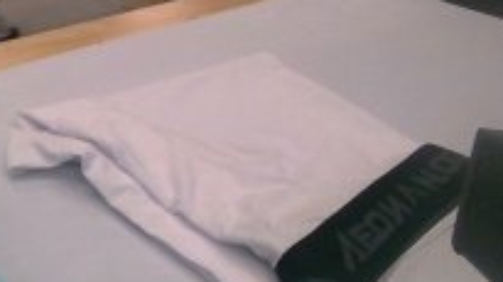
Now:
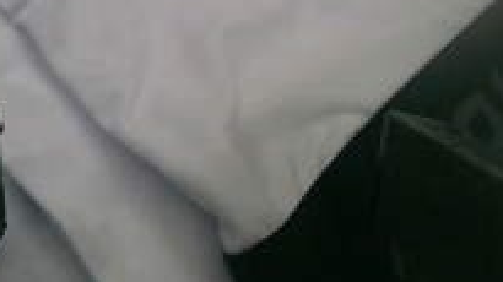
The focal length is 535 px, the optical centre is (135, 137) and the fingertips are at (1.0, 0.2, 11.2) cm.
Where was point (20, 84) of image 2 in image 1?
[180, 230]
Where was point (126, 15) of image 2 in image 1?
[217, 203]
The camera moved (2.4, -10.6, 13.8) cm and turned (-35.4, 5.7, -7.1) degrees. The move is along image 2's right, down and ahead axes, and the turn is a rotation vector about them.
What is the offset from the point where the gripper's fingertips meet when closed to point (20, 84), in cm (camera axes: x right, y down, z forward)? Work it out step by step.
Same point in image 1: (180, 230)
Lens distortion: small
Without the rotation = (180, 230) rotated by (35.4, -5.7, 7.1) degrees = (136, -116)
Shift in y = -116 − 84 = -200 px
Pixels from centre = -116 − 137 = -253 px
Depth = (focal length × move down − pixels from centre × move ahead) / shift = (535 × (-10.6) − (-253) × 13.8) / (-200) = (-5671 − (-3491.4)) / (-200) = -2179.6 / (-200) = 10.9 cm
Right of the camera = (x − centre x) × depth / focal length = (20 − 135) × 10.9 / 535 = -2.3 cm
Down from the camera = (y − centre y) × depth / focal length = (84 − 137) × 10.9 / 535 = -1.1 cm
Offset = (right, down, depth) − fingertips = (-2.3, -1.1, 10.9) − (1.0, 0.2, 11.2) = (-3.3, -1.3, -0.3) cm
Is that point where the fingertips would close? maybe
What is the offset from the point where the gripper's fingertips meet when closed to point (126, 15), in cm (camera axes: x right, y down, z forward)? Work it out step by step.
Same point in image 1: (217, 203)
Lens distortion: small
Without the rotation = (217, 203) rotated by (35.4, -5.7, 7.1) degrees = (181, -142)
Shift in y = -142 − 15 = -157 px
Pixels from centre = -142 − 137 = -279 px
Depth = (focal length × move down − pixels from centre × move ahead) / shift = (535 × (-10.6) − (-279) × 13.8) / (-157) = (-5671 − (-3850.2)) / (-157) = -1820.8 / (-157) = 11.6 cm
Right of the camera = (x − centre x) × depth / focal length = (126 − 135) × 11.6 / 535 = -0.2 cm
Down from the camera = (y − centre y) × depth / focal length = (15 − 137) × 11.6 / 535 = -2.6 cm
Offset = (right, down, depth) − fingertips = (-0.2, -2.6, 11.6) − (1.0, 0.2, 11.2) = (-1.2, -2.8, 0.4) cm
Is that point where the fingertips would close? no
